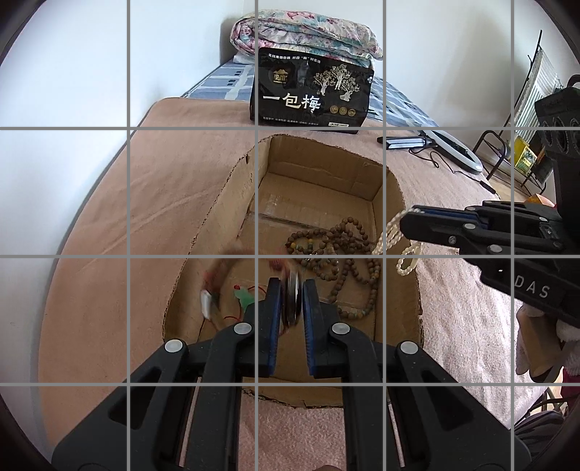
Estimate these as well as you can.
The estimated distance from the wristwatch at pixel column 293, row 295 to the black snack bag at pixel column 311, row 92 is 0.384 meters.
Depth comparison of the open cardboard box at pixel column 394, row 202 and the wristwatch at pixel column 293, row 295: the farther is the open cardboard box.
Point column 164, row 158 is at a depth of 0.290 meters.
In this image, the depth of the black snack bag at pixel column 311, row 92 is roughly 0.360 meters.
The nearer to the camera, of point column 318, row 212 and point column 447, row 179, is point column 318, row 212.
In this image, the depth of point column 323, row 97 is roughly 0.369 meters.
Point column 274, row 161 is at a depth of 0.285 meters.
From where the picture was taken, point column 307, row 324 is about 0.083 meters away.
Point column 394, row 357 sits 0.063 meters from the camera.
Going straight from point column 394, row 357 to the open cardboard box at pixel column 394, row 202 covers 0.201 meters.
